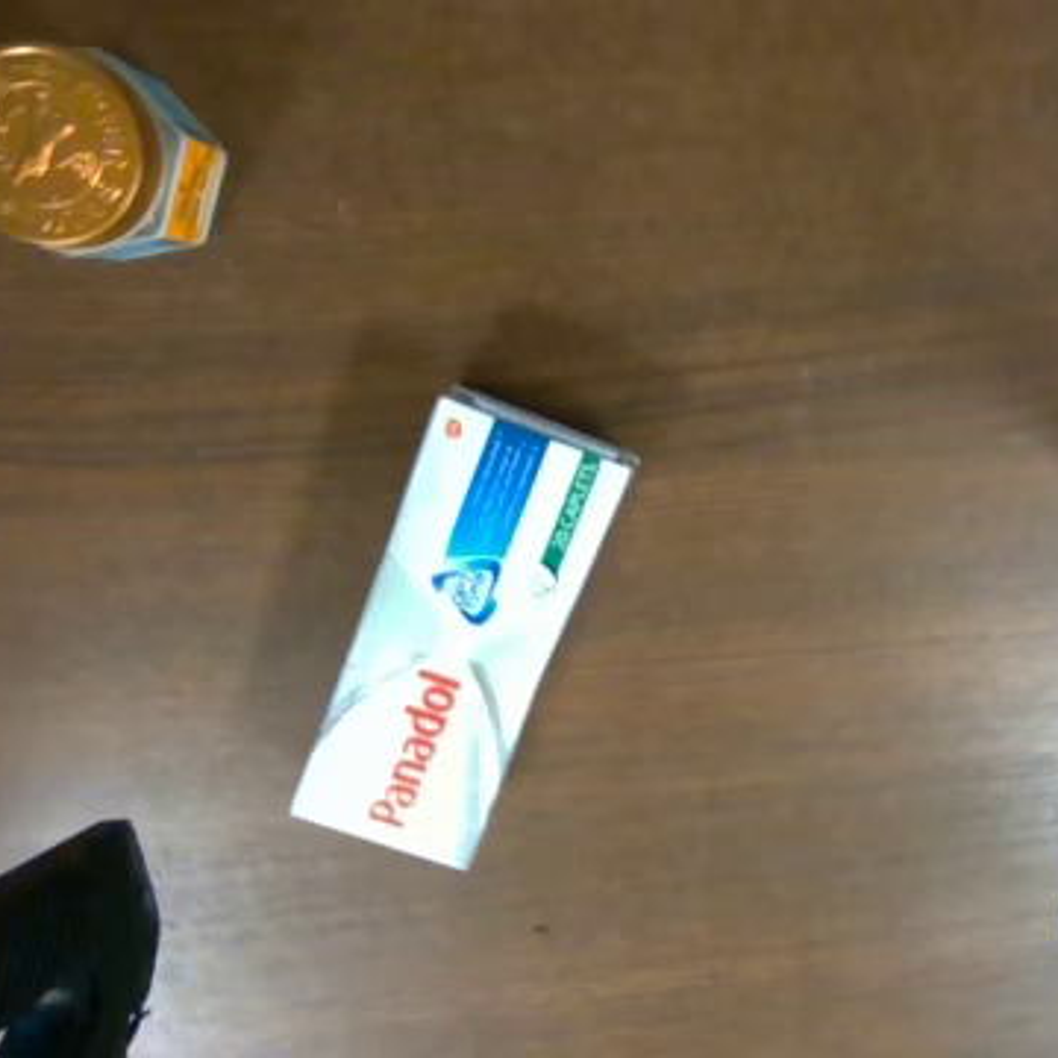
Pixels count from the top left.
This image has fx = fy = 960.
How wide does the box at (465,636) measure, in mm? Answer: 48 mm.
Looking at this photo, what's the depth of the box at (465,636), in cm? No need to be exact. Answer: 24 cm.
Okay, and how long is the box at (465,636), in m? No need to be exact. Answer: 0.12 m.
